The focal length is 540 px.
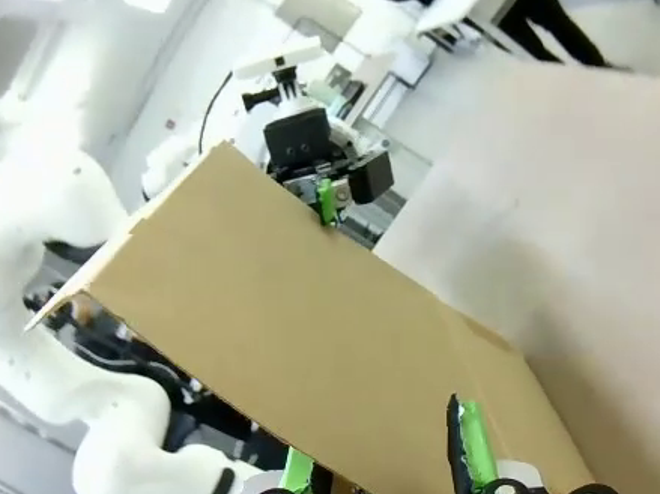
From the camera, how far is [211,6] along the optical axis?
5.24 meters

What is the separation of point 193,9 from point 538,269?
5487mm

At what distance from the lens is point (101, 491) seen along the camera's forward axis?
625 mm

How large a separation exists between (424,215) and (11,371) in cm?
66.8

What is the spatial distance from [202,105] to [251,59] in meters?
5.34

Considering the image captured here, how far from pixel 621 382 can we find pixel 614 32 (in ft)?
9.59

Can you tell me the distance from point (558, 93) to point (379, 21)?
17.537ft

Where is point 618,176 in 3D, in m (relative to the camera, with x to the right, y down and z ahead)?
(0.232, -0.060, 0.398)

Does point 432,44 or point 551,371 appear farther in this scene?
point 432,44

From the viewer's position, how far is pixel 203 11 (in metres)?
5.24

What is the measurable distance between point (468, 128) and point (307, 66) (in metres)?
0.41

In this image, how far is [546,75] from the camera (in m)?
0.63

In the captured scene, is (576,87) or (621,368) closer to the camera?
(621,368)

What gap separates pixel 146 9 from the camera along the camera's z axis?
4000 millimetres

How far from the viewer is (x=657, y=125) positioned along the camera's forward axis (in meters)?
0.38

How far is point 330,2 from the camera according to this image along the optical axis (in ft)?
17.61

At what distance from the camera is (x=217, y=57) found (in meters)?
5.38

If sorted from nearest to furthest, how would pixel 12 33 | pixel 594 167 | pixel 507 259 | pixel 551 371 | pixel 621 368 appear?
pixel 621 368, pixel 551 371, pixel 594 167, pixel 507 259, pixel 12 33

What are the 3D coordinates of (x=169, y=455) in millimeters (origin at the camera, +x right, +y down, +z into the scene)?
(-234, 294, 721)

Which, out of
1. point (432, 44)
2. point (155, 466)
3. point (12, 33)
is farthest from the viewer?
point (432, 44)

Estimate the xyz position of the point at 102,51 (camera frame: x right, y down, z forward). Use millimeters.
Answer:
(-1713, -1460, 3687)

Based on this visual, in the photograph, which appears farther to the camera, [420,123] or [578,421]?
[420,123]

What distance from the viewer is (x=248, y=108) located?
0.47 m
